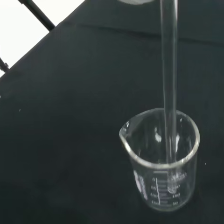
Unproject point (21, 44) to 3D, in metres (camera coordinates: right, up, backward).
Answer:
(-0.606, 0.454, -1.934)

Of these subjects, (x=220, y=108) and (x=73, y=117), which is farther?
(x=73, y=117)

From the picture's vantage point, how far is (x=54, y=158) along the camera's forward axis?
382mm

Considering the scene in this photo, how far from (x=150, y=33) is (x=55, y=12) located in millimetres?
1753

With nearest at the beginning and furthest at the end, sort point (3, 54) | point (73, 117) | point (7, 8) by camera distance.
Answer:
point (73, 117) → point (3, 54) → point (7, 8)

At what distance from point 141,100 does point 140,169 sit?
0.185 m

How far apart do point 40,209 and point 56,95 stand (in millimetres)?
193

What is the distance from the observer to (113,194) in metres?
0.330

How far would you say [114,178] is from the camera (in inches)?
13.54

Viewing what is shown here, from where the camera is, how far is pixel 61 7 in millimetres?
2155

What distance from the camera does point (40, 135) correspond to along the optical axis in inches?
16.31

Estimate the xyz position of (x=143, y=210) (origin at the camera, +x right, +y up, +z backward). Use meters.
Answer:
(0.034, -0.107, -0.311)

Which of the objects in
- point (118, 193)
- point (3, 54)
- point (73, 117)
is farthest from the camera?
point (3, 54)

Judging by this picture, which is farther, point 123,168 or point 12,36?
point 12,36

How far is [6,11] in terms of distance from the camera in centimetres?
229.8

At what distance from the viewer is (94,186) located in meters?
0.342

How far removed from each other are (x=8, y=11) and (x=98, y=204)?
231.0 cm

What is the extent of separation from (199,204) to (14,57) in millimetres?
1759

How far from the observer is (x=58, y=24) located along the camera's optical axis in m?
0.615

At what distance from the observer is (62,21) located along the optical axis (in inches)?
24.53

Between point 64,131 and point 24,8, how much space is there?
2.137 metres

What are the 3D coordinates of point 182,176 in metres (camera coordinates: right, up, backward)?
(0.063, -0.059, -0.258)

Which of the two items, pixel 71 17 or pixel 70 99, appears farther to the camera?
pixel 71 17
